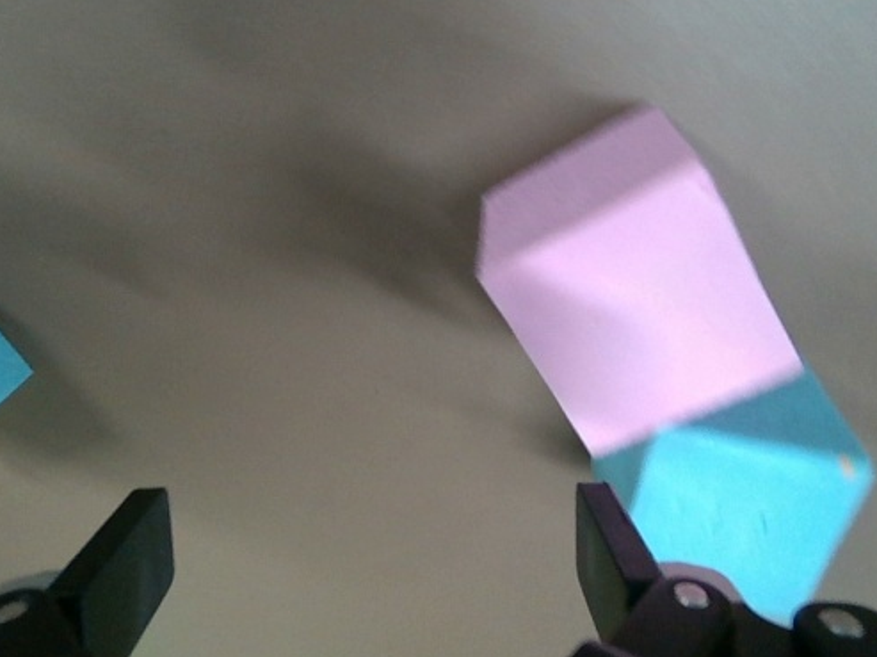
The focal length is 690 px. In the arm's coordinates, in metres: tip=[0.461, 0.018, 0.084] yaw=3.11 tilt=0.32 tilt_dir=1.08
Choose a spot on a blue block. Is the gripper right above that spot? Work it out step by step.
Blue block: at (748, 490)
Going straight down, the gripper lands at: (424, 313)
Offset right in the image ≈ 0.097 m
Offset up in the image ≈ -0.018 m
Image right, in the arm's axes = (cos(yaw), sin(yaw)) = (cos(3.11), sin(3.11)) = (-1.000, 0.032)
Image up, in the arm's axes = (-sin(yaw), cos(yaw)) = (-0.032, -1.000)
Move = offset right × image right + offset up × image up = 0.097 × (-1.000, 0.032) + (-0.018) × (-0.032, -1.000) = (-0.096, 0.021) m
Target = tip + move = (0.461, 0.018) + (-0.096, 0.021) = (0.365, 0.039) m
Distance to move = √((-0.096)² + 0.021²) = 0.098 m
Lined up (within 0.02 m)? 0.098 ≥ 0.02, so no
